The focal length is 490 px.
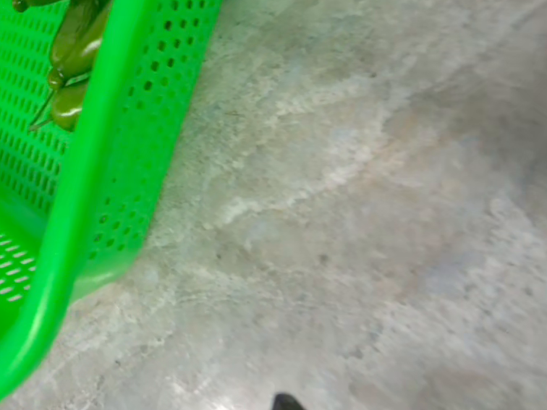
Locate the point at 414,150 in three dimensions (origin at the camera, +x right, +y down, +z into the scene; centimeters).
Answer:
(4.7, -2.0, 20.0)

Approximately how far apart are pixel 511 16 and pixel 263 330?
13.7 cm

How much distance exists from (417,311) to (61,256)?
0.411 feet

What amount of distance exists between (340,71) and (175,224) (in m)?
0.096

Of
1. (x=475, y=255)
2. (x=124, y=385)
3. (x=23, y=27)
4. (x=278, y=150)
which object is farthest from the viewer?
(x=23, y=27)

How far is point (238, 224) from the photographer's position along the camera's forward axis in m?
0.222

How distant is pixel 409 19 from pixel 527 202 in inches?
2.72

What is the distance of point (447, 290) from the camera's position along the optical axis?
0.196 meters

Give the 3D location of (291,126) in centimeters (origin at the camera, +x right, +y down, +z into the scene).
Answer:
(0.6, -3.1, 21.5)

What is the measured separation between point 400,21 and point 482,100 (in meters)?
0.038

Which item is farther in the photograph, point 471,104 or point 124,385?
point 124,385

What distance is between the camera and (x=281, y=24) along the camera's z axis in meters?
0.217

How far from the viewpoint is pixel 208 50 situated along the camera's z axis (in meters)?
0.229

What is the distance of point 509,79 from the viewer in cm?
19.1

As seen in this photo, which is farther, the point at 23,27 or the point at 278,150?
the point at 23,27

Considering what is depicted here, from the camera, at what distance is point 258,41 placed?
22.0 centimetres

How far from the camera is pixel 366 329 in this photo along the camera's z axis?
0.205m

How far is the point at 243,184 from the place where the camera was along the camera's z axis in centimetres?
22.2

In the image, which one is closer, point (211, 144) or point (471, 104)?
point (471, 104)

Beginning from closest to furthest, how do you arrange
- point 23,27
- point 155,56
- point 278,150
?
point 155,56, point 278,150, point 23,27

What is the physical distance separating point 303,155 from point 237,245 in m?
0.046

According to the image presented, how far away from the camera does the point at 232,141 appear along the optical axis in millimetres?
224

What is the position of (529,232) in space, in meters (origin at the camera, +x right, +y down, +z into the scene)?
(0.075, 0.006, 0.189)
